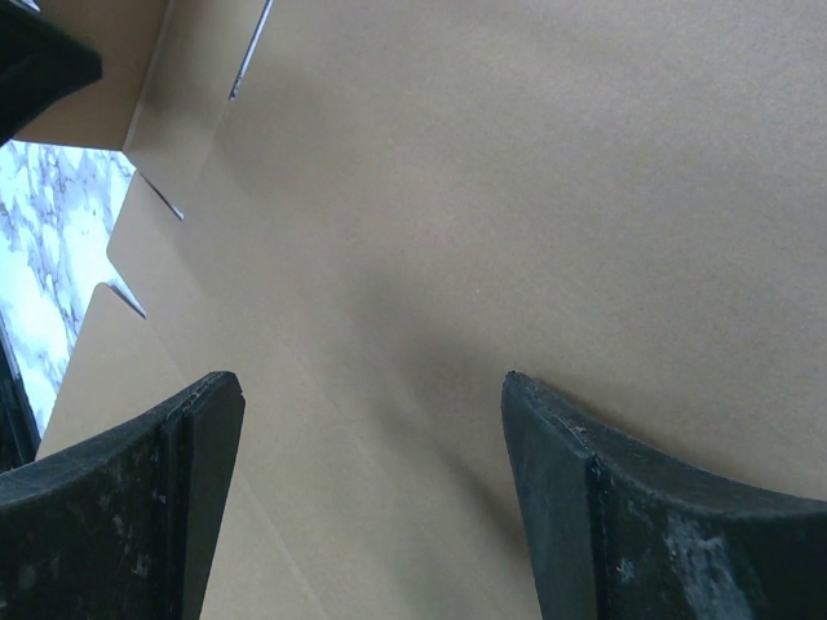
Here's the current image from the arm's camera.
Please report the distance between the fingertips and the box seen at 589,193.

7.5 centimetres.

